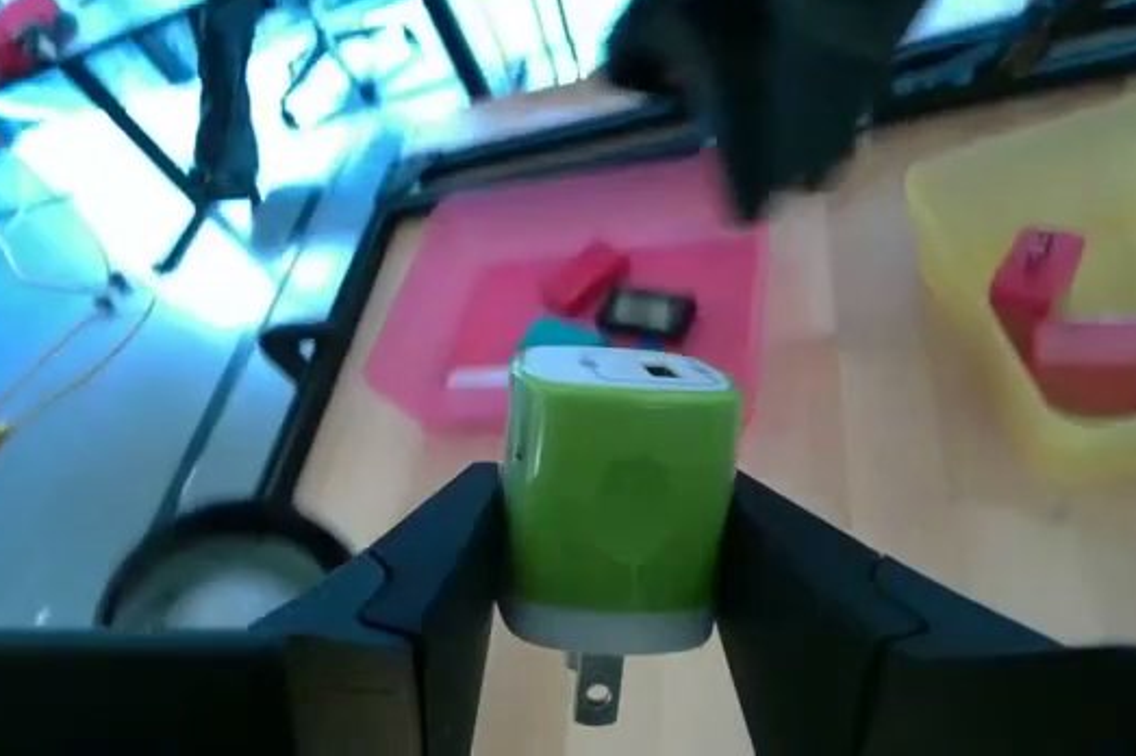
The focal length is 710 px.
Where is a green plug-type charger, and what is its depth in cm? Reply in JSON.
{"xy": [622, 481], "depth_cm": 8.5}
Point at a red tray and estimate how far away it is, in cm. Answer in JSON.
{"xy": [481, 311], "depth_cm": 56.5}
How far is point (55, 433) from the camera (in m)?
2.322
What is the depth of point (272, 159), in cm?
294.3
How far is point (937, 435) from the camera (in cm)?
37.3
